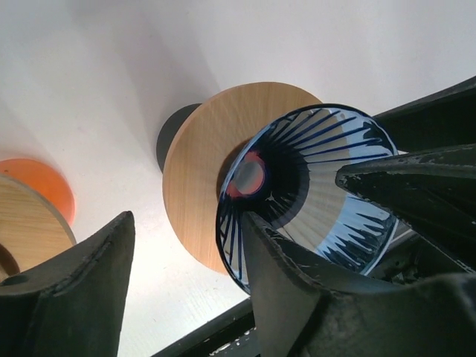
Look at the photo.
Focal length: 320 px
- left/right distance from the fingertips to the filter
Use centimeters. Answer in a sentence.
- The lateral move that lines the hand up with the filter is 6.8 centimetres right.
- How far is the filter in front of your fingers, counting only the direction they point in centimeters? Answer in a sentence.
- The filter lies ahead of the gripper tips, along the gripper axis, by 3.3 centimetres.
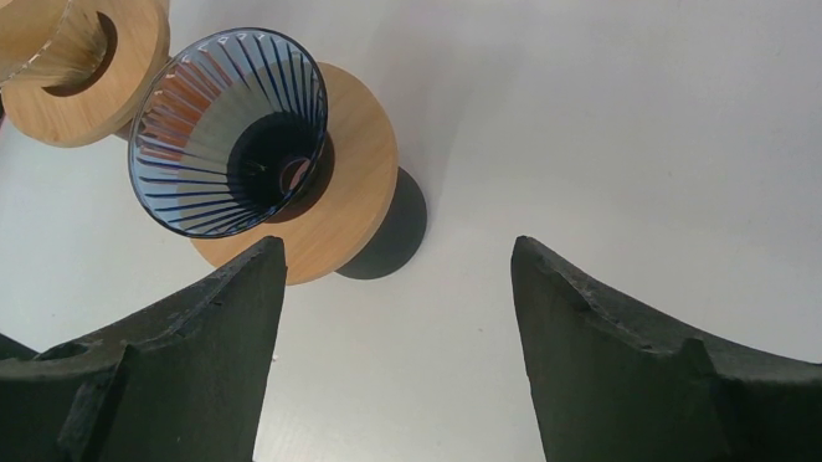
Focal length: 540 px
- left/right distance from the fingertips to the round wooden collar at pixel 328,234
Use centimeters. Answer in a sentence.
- The lateral move that lines the hand up with the round wooden collar at pixel 328,234 is 3.5 centimetres left.
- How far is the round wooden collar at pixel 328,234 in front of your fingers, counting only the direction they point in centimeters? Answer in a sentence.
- The round wooden collar at pixel 328,234 lies ahead of the gripper tips, along the gripper axis, by 6.2 centimetres.
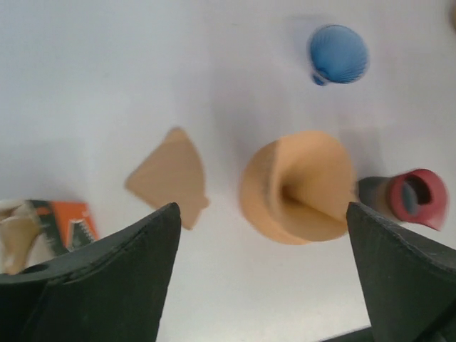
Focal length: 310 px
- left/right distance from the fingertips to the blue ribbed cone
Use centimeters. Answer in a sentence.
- The lateral move that lines the hand up with the blue ribbed cone is 11.5 centimetres right.
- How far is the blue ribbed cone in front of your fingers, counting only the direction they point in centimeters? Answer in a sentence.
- The blue ribbed cone lies ahead of the gripper tips, along the gripper axis, by 37.3 centimetres.
